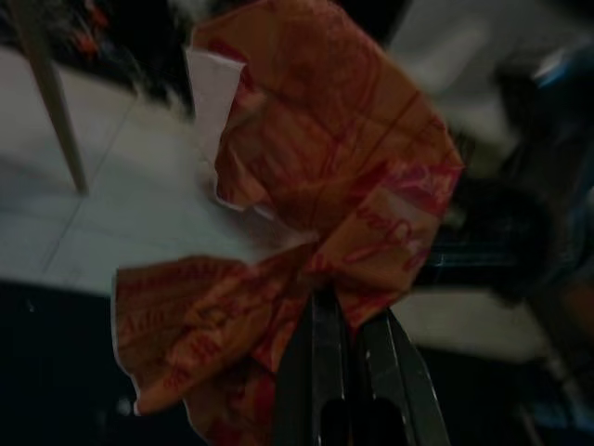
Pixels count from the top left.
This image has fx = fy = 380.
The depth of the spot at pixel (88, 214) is 94.9 cm.
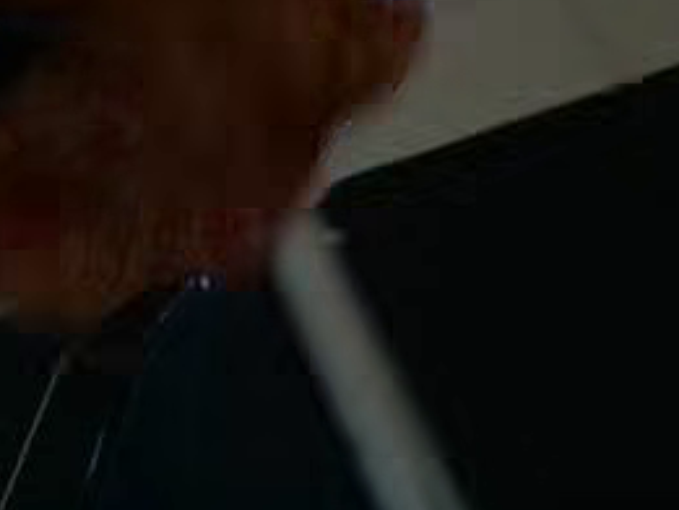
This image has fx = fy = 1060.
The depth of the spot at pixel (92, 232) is 22.0 cm.
